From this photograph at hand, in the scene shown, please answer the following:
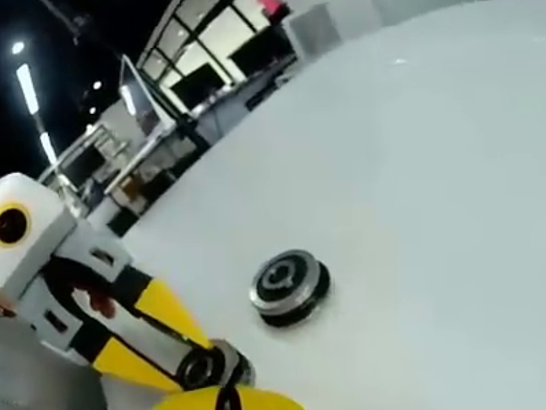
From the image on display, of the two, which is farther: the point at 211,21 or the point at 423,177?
the point at 211,21

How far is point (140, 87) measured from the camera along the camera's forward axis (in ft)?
2.210

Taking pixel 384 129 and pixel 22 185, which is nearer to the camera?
pixel 22 185

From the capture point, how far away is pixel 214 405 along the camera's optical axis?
74mm

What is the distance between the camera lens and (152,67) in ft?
14.548

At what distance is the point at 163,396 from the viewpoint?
0.467 feet

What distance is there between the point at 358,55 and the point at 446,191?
62.7cm

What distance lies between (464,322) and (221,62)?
4320 millimetres

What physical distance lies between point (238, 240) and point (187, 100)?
2.697m

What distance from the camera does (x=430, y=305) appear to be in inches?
4.29

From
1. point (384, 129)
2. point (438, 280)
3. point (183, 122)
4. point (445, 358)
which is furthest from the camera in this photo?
point (183, 122)

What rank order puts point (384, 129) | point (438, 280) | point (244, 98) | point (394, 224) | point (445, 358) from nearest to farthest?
point (445, 358)
point (438, 280)
point (394, 224)
point (384, 129)
point (244, 98)

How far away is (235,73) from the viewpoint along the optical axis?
3837 mm

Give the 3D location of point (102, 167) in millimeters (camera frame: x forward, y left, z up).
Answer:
(3404, 2262, 566)

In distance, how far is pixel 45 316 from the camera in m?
0.124

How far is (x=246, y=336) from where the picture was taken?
155 mm

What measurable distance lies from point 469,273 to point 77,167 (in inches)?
158.76

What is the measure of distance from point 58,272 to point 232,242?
0.152 metres

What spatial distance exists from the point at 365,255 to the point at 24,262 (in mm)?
203

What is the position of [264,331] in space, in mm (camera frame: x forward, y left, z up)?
(152, 4, -70)

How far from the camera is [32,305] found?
0.125 m

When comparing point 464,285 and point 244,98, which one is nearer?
point 464,285

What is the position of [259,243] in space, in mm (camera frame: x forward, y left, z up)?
(231, 10, -31)
